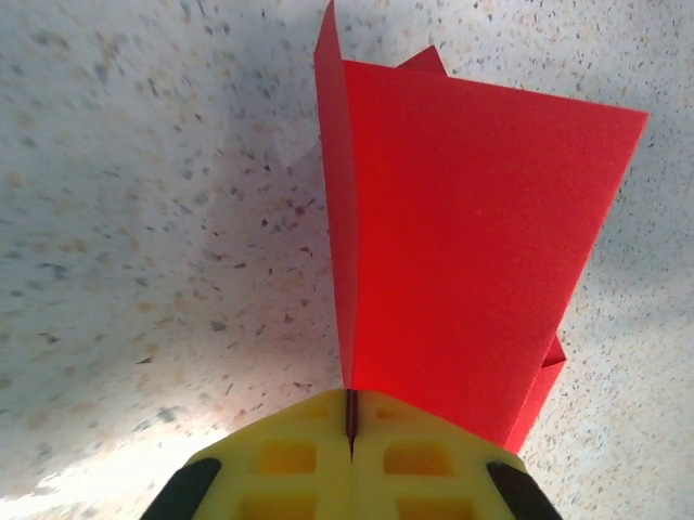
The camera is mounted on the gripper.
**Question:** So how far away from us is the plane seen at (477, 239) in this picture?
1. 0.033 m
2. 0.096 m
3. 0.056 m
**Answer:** 2

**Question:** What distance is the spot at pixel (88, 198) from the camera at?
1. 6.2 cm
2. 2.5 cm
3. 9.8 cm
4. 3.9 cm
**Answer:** 3

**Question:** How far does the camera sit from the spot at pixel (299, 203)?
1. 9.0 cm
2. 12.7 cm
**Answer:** 2

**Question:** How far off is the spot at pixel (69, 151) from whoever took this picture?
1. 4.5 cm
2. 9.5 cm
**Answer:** 2

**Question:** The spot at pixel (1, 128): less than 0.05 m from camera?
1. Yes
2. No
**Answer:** 2

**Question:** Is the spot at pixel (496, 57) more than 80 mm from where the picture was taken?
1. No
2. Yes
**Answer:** 2

